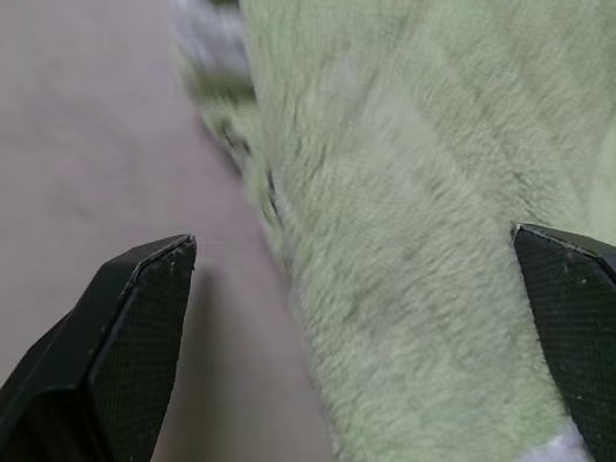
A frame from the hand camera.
From this vantage point, how far off is the towel at [412, 230]? Tell me briefly. The camera is 9.3 centimetres from the towel at [412, 230].
From this vantage point, how far off is pixel [493, 71]? Tell me briefly. The camera is 10.1 centimetres from pixel [493, 71].
From this vantage point, how far off is pixel [379, 57]? Tell me briefly. The camera is 9.6 centimetres from pixel [379, 57].
From this vantage point, how far off is pixel [102, 156]? Tell me briefly. The camera is 12.5 centimetres from pixel [102, 156].
From this vantage point, how far off is pixel [513, 6]? Tell me briefly. The camera is 10.3 centimetres from pixel [513, 6].
From this vantage point, how far off is pixel [530, 300]? Tell me briefly. The camera is 9.1 centimetres from pixel [530, 300].
If I'm looking through this camera, how far away is pixel [531, 422]? Tell me briefly. That's 8.8 centimetres.
